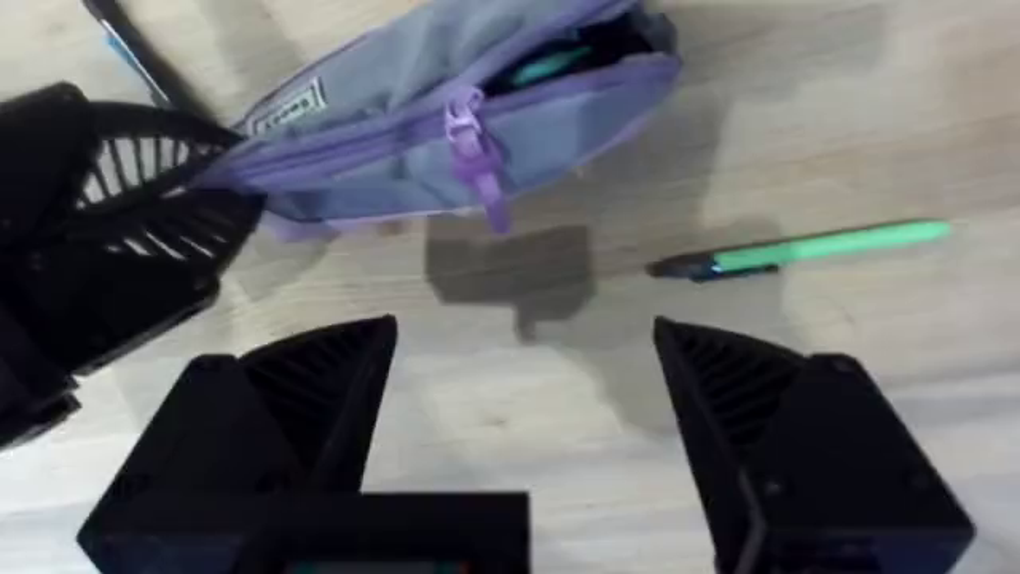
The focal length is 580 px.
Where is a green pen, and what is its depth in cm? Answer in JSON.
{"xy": [813, 247], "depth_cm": 29.5}
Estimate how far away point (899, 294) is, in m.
0.303
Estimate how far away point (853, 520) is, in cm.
9.9
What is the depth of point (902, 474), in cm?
10.7
